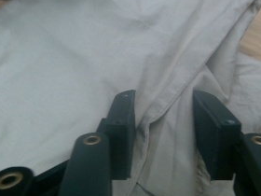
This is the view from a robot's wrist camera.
Input: How far away does point (196,116) sit from the point where this was shot (mm)? Number only.
Output: 89
Input: Is the cloth at (88,48) at a shallower depth than point (254,96)? (Y/N)
Output: N
Input: Work out how far point (178,188) is from the cloth at (88,48). Answer in mm. Number only.
Output: 130
